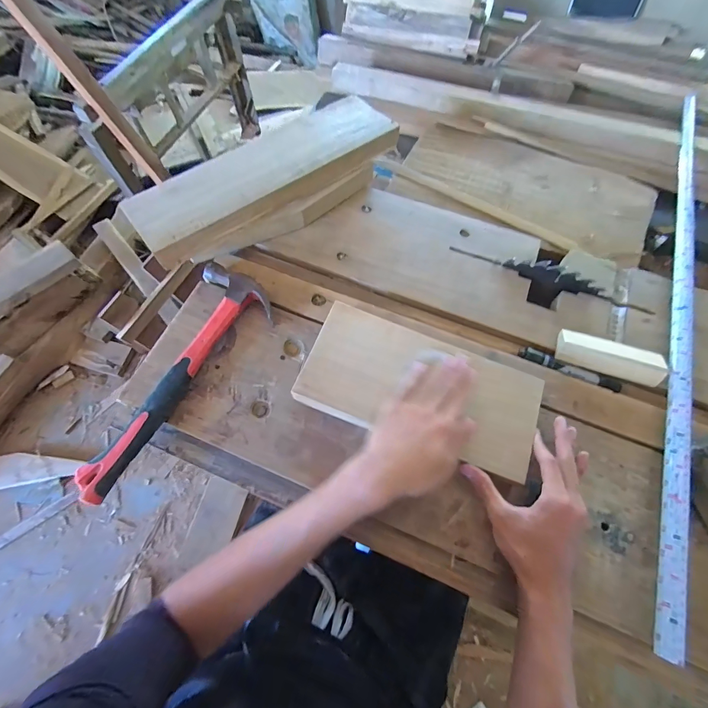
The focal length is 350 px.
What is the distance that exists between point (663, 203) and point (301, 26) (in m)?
2.227

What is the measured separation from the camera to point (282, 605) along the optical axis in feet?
1.653

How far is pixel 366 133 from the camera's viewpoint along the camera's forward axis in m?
0.562

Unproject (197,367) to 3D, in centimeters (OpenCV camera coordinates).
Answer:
(-20.5, 1.7, 46.3)

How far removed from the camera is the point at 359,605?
51.8 centimetres

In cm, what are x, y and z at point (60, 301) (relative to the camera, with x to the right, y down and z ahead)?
(-109.5, -19.7, 131.7)

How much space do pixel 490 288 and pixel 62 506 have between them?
1473 mm

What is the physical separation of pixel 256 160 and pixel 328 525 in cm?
50.3

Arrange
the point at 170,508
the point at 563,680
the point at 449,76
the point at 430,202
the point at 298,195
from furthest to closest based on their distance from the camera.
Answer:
the point at 170,508
the point at 449,76
the point at 430,202
the point at 298,195
the point at 563,680

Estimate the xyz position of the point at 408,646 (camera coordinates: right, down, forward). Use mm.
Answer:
(74, 402, 486)

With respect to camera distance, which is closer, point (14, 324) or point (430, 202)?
point (430, 202)

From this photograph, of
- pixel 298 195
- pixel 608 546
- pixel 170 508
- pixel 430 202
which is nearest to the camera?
pixel 608 546

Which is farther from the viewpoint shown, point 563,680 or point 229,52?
point 229,52

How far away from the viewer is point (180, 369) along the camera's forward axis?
0.448 metres

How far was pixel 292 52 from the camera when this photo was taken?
205.5cm

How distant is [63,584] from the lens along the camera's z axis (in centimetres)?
110.6

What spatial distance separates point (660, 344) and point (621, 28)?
0.836m

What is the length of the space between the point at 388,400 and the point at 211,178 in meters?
0.399

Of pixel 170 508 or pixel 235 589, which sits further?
pixel 170 508

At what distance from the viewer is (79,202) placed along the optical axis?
1.543m

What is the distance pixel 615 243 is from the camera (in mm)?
596

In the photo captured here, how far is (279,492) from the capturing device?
428 millimetres

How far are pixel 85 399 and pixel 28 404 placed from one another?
0.197 meters
